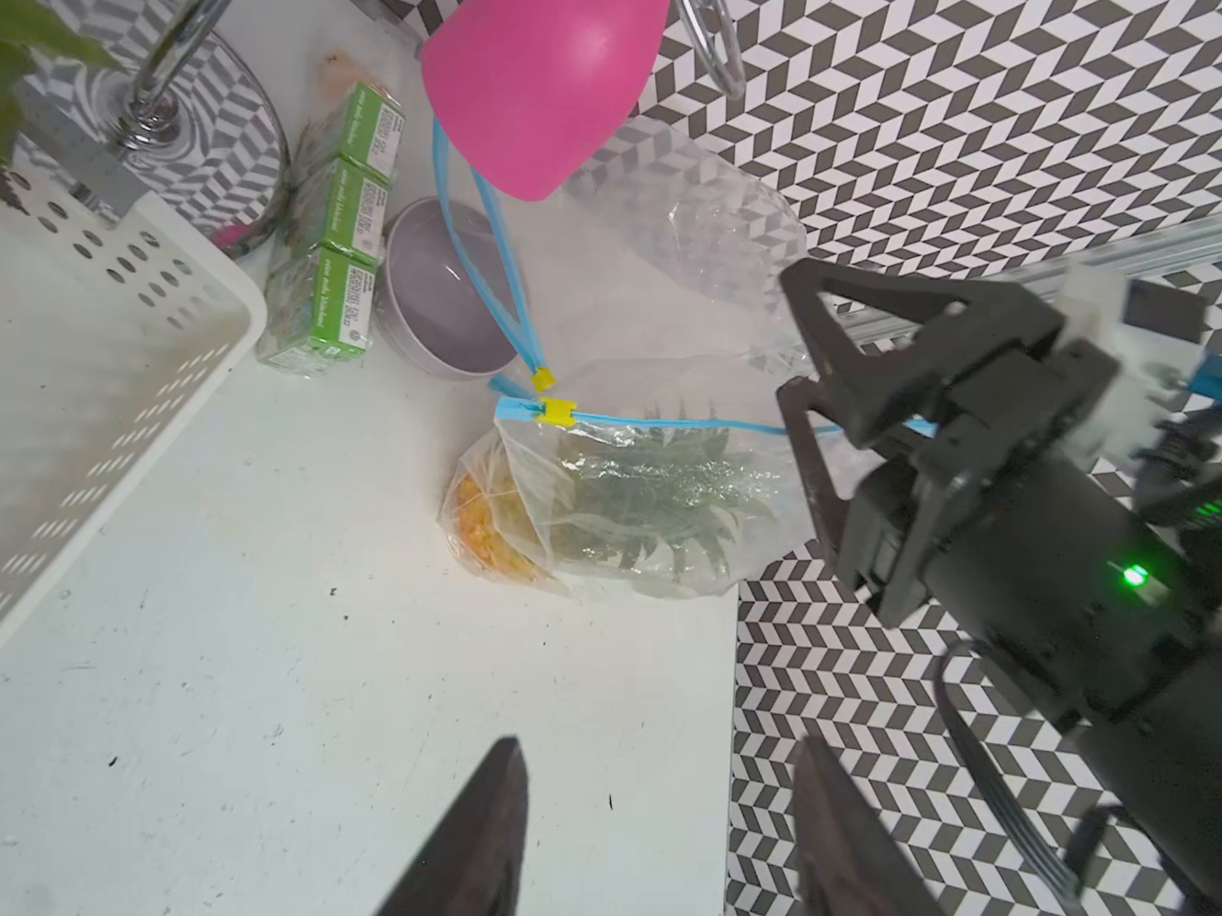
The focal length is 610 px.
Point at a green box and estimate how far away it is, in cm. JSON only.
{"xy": [355, 132], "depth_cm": 35.8}
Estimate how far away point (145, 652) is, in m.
0.312
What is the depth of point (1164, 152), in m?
0.549
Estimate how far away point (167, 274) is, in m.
0.295
